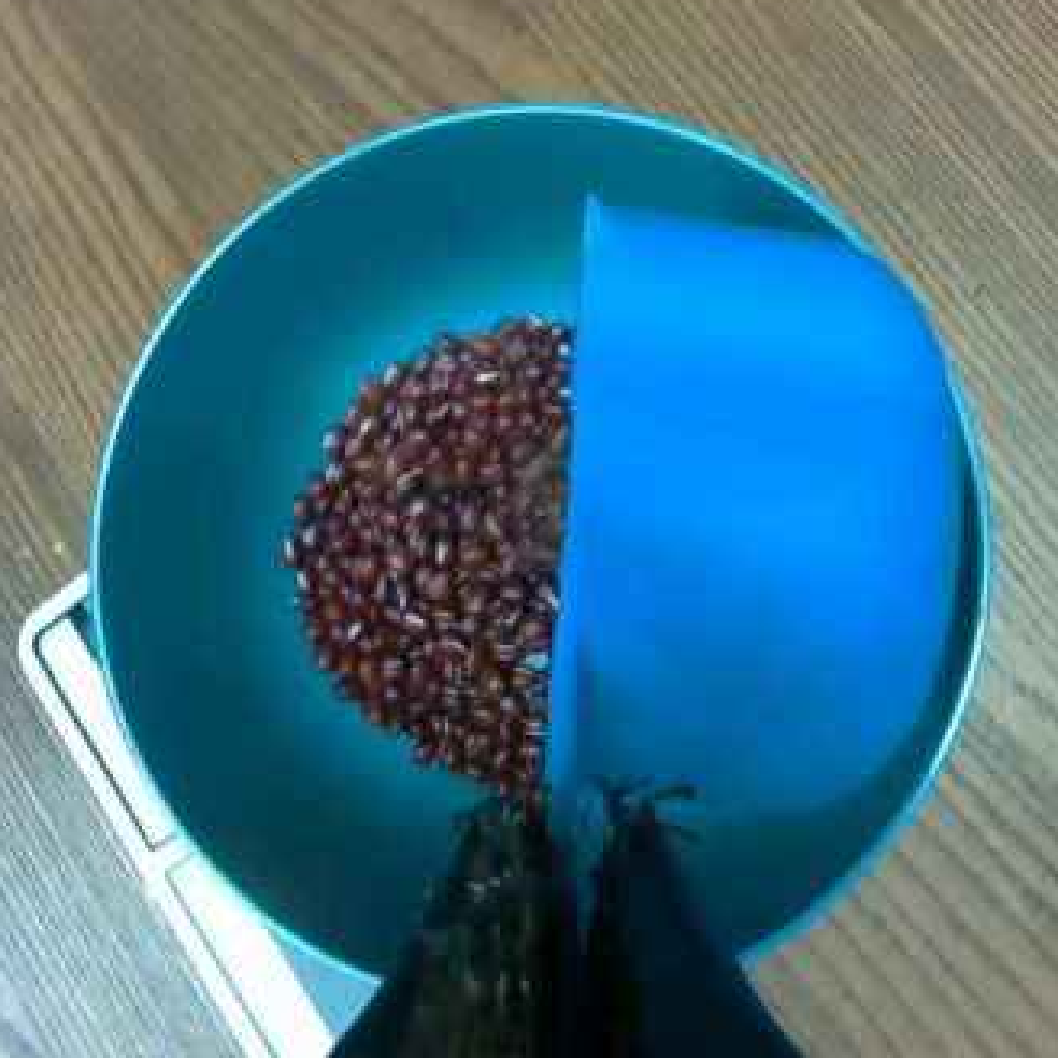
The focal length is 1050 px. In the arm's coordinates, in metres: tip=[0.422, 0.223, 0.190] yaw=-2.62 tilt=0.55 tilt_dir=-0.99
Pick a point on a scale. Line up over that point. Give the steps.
Scale: at (291, 998)
Going straight down, the gripper lands at: (624, 687)
Gap right in the picture ≈ -0.084 m
Gap up in the picture ≈ -0.078 m
Picture right, in the arm's axes = (cos(yaw), sin(yaw)) = (cos(-2.62), sin(-2.62)) = (-0.867, -0.498)
Picture up, in the arm's axes = (-sin(yaw), cos(yaw)) = (0.498, -0.867)
Move = gap right * picture right + gap up * picture up = -0.084 * (-0.867, -0.498) + (-0.078) * (0.498, -0.867) = (0.034, 0.109) m
Target = tip + move = (0.422, 0.223) + (0.034, 0.109) = (0.456, 0.332) m
Distance to move = sqrt(0.034^2 + 0.109^2) = 0.114 m
Lined up already (within 0.02 m)? 0.114 >= 0.02, so no
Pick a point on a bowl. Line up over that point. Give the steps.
Bowl: at (414, 246)
Going straight down, the gripper lands at: (624, 687)
Gap right in the picture ≈ -0.045 m
Gap up in the picture ≈ 0.101 m
Picture right, in the arm's axes = (cos(yaw), sin(yaw)) = (cos(-2.62), sin(-2.62)) = (-0.867, -0.498)
Picture up, in the arm's axes = (-sin(yaw), cos(yaw)) = (0.498, -0.867)
Move = gap right * picture right + gap up * picture up = -0.045 * (-0.867, -0.498) + 0.101 * (0.498, -0.867) = (0.089, -0.065) m
Target = tip + move = (0.422, 0.223) + (0.089, -0.065) = (0.511, 0.158) m
Distance to move = sqrt(0.089^2 + (-0.065)^2) = 0.110 m
Lined up already (within 0.02 m)? 0.110 >= 0.02, so no
